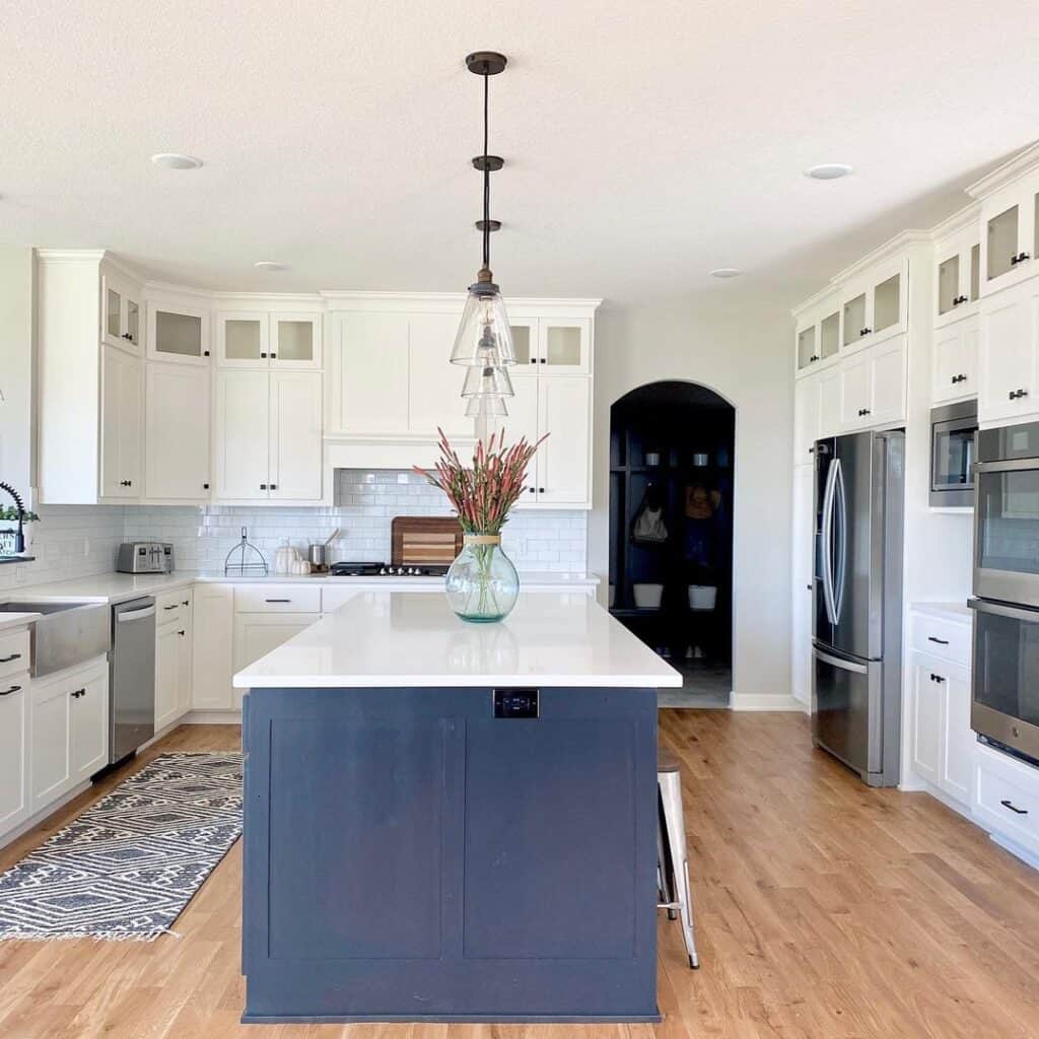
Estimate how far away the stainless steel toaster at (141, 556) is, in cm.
550.4
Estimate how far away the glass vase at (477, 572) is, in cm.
304.5
